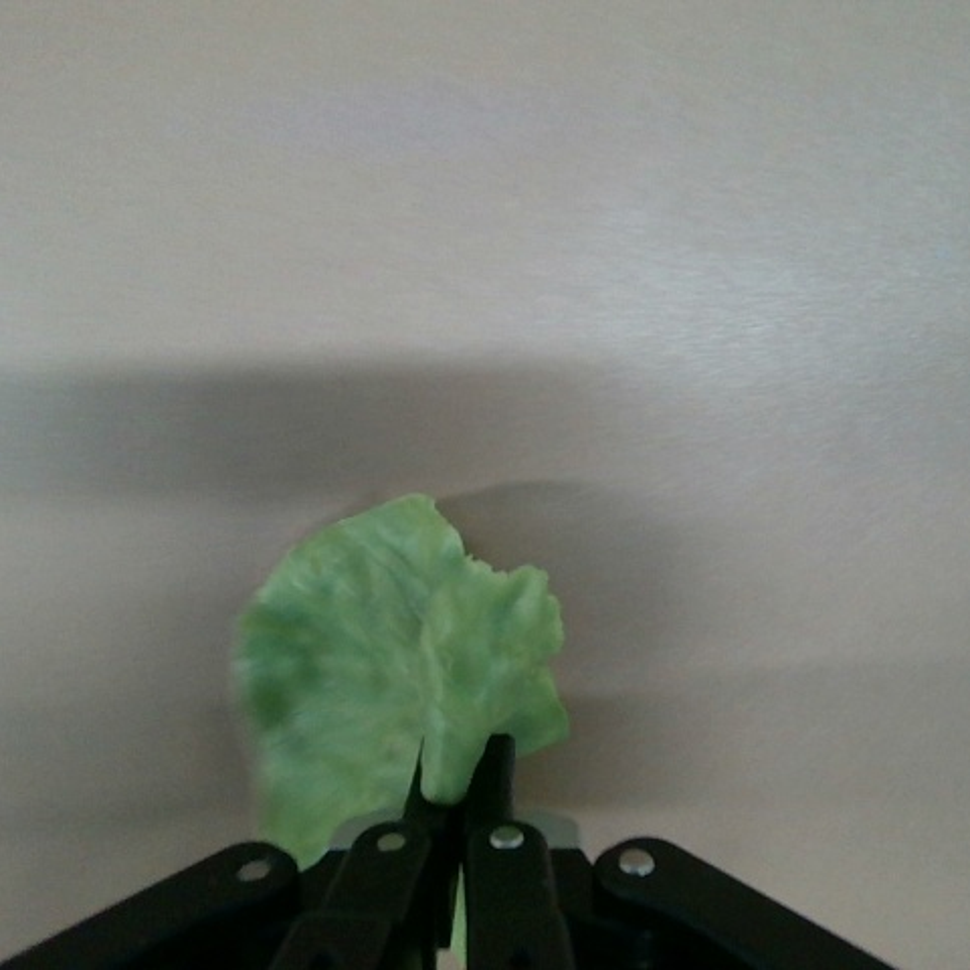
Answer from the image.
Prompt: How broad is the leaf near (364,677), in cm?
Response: It's about 7.5 cm across.

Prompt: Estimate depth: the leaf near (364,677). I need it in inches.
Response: About 6.7 in from the camera.

